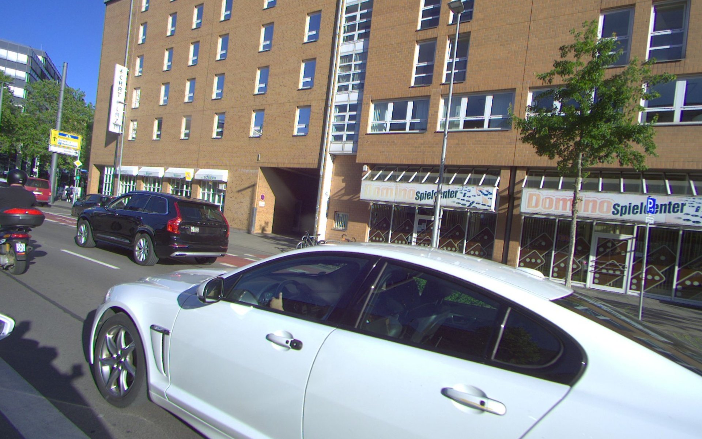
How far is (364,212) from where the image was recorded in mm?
20086

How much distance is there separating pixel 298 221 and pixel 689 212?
2312 cm

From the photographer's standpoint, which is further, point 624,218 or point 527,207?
point 527,207

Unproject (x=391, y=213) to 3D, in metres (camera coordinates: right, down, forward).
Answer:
(2.09, -0.84, 19.63)

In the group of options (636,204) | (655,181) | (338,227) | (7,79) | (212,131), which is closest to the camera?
(636,204)

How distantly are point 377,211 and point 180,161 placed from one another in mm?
17351

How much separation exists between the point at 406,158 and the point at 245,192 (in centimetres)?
1165

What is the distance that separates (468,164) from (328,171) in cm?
811

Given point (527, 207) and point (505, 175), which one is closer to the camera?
point (527, 207)

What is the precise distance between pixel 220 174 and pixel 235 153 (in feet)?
5.94

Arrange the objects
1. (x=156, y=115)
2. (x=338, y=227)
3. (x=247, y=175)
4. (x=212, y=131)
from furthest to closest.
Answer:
(x=156, y=115), (x=212, y=131), (x=247, y=175), (x=338, y=227)

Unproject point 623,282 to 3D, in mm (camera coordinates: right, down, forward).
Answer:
(10642, 2026, 14148)

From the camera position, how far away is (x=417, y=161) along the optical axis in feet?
58.6

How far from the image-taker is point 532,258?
1587 cm

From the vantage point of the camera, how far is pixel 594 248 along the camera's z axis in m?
14.7

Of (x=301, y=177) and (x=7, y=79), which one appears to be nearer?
(x=301, y=177)

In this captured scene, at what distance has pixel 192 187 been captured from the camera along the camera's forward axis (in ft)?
88.9

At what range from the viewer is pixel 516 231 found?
1605 centimetres

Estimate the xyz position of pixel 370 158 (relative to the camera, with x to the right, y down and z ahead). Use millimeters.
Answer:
(967, -3660, 19281)

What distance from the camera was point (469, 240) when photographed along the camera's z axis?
1736cm

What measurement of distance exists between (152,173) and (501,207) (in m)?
26.6

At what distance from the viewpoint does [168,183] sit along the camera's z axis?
2884 centimetres

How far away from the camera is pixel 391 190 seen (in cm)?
1801
